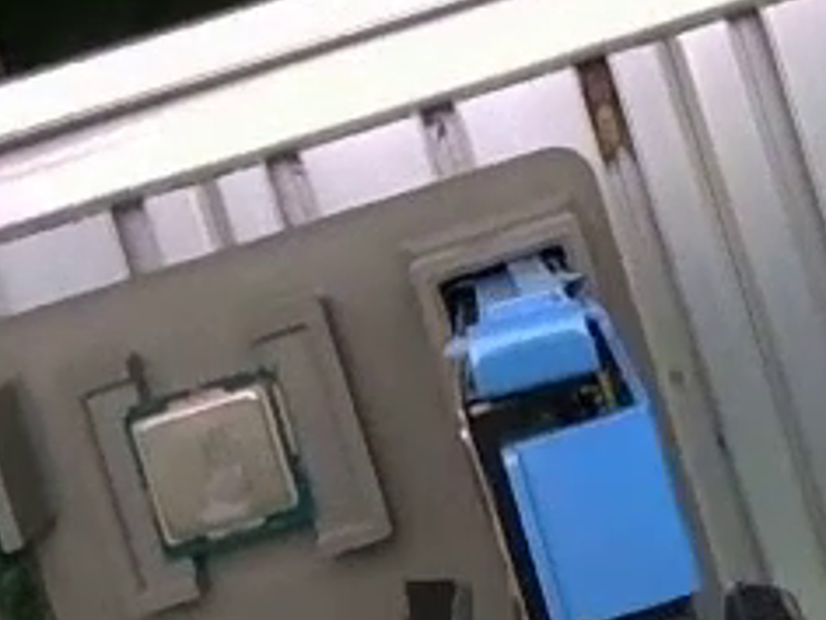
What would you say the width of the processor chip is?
3.3 cm
